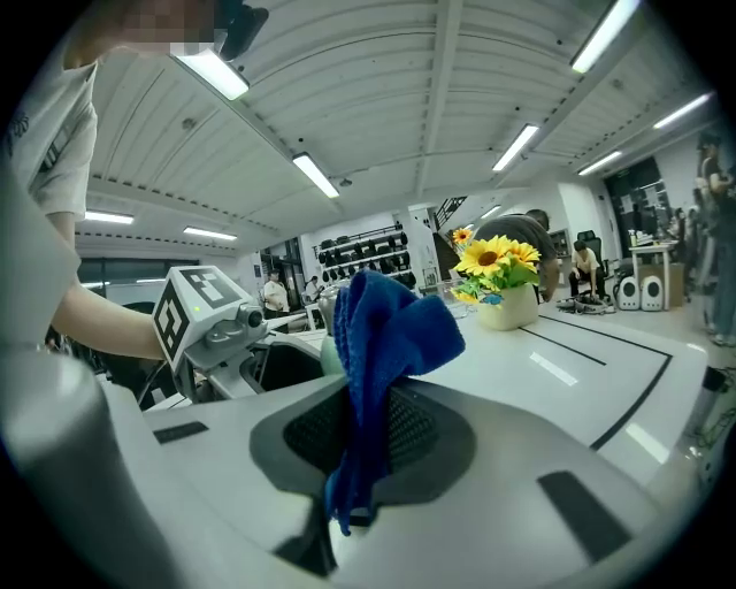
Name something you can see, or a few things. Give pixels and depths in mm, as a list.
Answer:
- blue cloth (386, 322): 99 mm

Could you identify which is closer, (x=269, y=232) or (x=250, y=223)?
(x=250, y=223)

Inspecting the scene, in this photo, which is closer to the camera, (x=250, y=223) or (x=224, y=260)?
(x=250, y=223)

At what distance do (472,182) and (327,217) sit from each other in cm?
368.9

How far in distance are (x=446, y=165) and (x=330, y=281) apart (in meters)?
3.375

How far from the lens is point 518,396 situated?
0.125 m

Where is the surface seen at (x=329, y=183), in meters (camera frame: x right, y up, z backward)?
(-0.612, 1.630, -2.350)

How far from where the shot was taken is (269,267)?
4457mm

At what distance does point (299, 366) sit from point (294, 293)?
4801mm

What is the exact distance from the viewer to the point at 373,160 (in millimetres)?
2461

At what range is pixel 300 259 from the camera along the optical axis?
457.3cm

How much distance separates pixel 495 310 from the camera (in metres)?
0.280

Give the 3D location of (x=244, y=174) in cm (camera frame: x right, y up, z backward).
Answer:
(-183.8, 170.9, -192.1)

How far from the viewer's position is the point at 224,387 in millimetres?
102

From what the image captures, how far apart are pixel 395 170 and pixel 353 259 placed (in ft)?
6.426

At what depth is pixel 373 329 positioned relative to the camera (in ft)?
0.318

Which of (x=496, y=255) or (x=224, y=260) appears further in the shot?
(x=224, y=260)

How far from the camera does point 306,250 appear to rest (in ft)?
14.378
